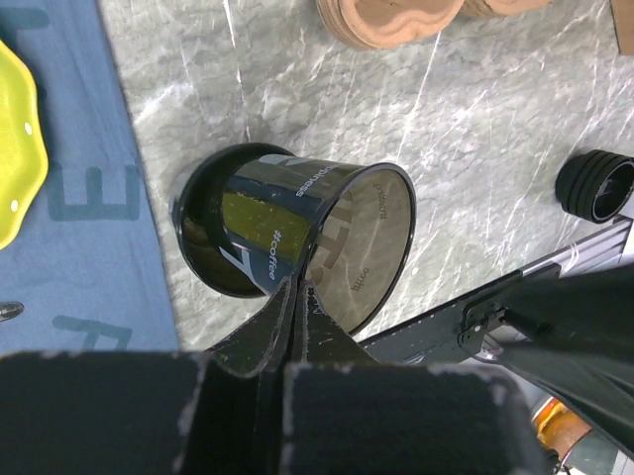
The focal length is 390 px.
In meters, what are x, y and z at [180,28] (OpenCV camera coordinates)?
(-0.088, -0.139, 0.251)

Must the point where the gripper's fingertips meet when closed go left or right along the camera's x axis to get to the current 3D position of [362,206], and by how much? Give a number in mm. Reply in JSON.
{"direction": "right", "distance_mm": 31}

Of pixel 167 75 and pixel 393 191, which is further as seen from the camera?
pixel 167 75

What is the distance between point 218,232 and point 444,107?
0.900 ft

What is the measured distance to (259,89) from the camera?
0.29m

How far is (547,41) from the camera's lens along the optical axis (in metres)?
0.41

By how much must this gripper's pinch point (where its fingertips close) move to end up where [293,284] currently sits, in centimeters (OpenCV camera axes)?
(-0.2, -0.2, -1.3)

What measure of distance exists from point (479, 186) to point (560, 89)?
14.6 cm

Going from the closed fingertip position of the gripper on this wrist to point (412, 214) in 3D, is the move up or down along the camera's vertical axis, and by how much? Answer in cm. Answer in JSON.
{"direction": "up", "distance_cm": 3.1}

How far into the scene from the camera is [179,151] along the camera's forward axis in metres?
0.28

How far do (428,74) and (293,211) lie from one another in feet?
0.88

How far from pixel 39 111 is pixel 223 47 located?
12.3 cm

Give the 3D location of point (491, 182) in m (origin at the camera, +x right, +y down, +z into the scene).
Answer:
(0.209, -0.068, 0.458)

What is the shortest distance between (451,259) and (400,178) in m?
0.33

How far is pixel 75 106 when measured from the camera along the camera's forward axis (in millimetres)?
239

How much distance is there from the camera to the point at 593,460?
0.75 metres

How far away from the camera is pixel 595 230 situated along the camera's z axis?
63.2 cm

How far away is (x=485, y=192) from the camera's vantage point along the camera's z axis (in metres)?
0.46

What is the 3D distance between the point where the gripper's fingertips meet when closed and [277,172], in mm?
61

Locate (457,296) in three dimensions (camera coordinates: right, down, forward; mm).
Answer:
(192, 76, 524)

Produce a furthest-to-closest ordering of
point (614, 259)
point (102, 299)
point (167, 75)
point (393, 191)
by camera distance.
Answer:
point (614, 259) → point (102, 299) → point (167, 75) → point (393, 191)

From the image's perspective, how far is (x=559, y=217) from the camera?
560mm

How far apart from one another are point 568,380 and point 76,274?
308mm

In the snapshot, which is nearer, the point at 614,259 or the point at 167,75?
the point at 167,75

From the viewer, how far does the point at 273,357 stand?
0.248 ft

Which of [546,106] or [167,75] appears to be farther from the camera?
[546,106]

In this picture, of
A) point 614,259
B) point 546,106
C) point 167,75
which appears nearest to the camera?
point 167,75
